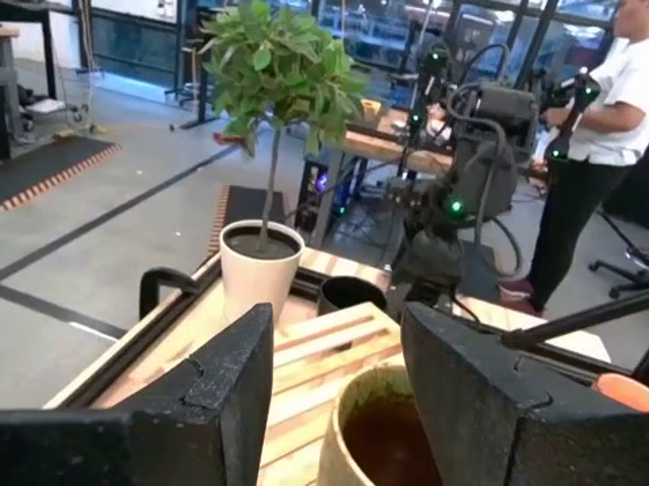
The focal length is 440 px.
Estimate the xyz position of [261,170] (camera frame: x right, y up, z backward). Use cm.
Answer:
(-60.1, 68.4, -412.4)

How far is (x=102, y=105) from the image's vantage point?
16.267 feet

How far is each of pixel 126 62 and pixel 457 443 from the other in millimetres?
6025

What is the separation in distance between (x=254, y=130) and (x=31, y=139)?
13.329ft

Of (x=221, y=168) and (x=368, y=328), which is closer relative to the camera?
(x=368, y=328)

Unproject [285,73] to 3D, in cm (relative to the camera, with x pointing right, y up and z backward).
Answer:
(-4.8, 20.8, -53.5)

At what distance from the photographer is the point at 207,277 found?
2.617ft

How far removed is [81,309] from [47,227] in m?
0.898

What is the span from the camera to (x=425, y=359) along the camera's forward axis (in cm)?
9.1

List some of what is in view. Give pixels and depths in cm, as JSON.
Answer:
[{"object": "olive-brown mug", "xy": [383, 432], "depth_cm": 28.4}, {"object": "person", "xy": [619, 123], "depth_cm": 190.7}]

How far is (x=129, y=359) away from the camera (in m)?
0.592

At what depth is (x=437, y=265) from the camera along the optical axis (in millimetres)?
536

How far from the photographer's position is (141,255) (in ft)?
8.073

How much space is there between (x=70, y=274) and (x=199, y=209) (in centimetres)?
112.9

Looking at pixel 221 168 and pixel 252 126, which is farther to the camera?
pixel 221 168

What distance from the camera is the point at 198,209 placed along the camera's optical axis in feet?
10.317

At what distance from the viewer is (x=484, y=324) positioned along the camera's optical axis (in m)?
0.798

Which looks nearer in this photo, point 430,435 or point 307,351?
point 430,435
